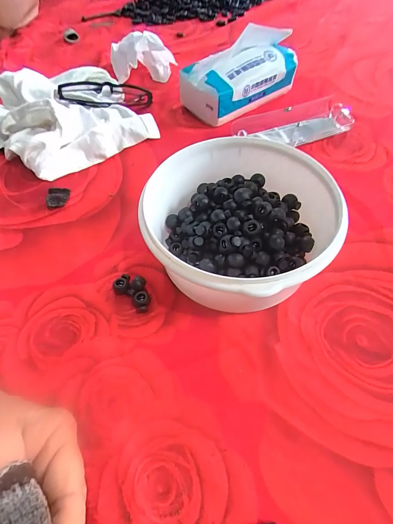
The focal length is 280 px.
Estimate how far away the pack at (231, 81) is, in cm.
41.5
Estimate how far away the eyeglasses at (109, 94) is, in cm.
41.6
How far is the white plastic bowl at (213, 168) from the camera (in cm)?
25.9
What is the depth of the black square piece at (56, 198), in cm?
33.3
